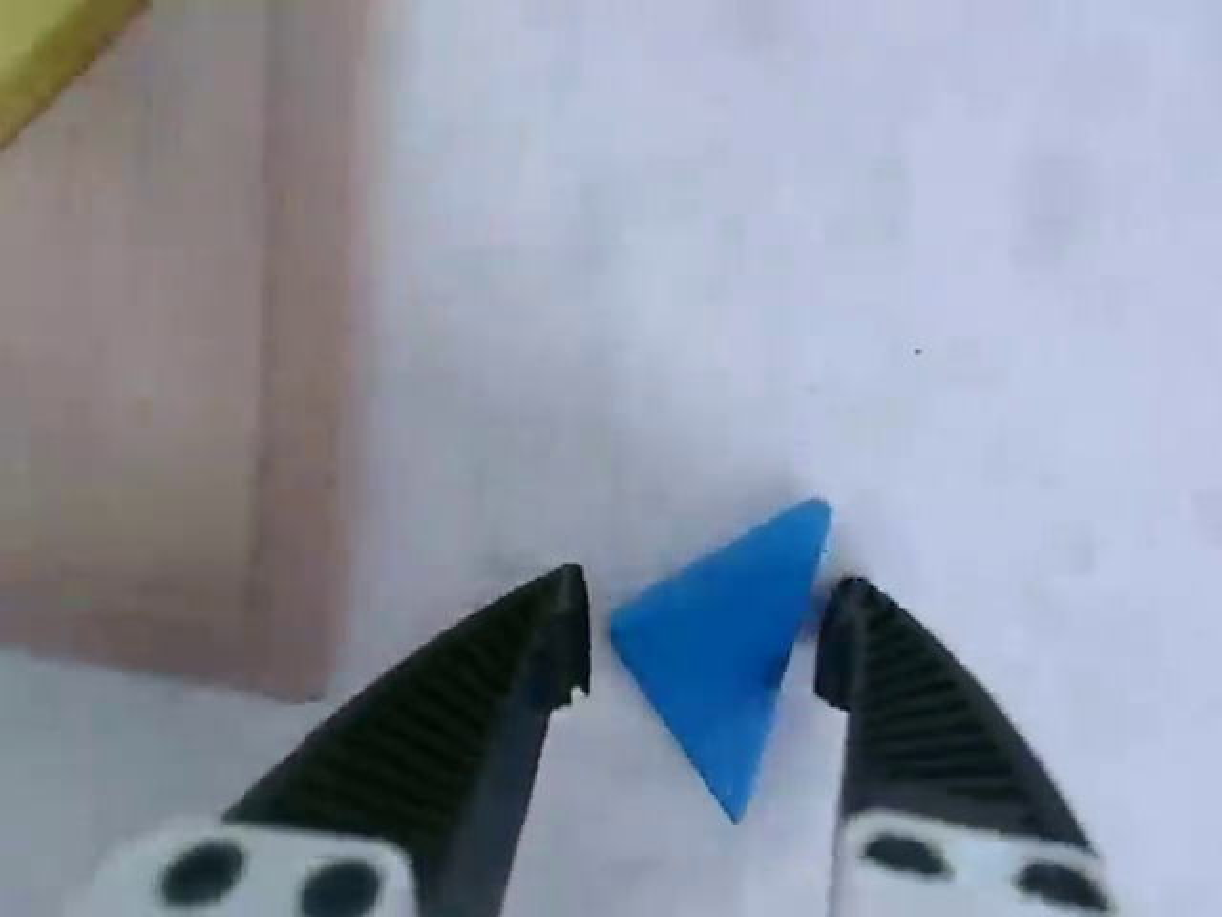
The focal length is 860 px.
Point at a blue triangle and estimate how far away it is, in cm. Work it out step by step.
Position in the image: (726, 640)
Opposite edges: (618, 607), (788, 664)
Size in the image = sqrt((788 - 618)^2 + (664 - 607)^2) = 179 px
Real size ≈ 2.4 cm
Distance = focal length * real size / size in the image = 860 * 2.4 / 179 = 11.5 cm
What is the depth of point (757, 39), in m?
0.102
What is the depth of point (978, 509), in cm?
11.3
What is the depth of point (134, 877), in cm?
7.0
